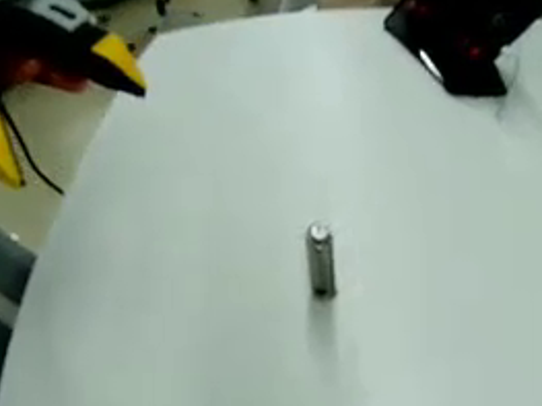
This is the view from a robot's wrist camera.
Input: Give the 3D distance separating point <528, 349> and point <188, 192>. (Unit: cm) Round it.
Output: 28 cm
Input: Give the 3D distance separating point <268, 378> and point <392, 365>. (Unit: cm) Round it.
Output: 7 cm
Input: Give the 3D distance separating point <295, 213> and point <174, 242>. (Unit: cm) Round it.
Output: 9 cm
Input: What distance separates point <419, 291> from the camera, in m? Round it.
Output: 0.26 m
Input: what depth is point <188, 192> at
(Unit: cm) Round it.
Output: 36 cm
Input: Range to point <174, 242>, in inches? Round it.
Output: 13 in
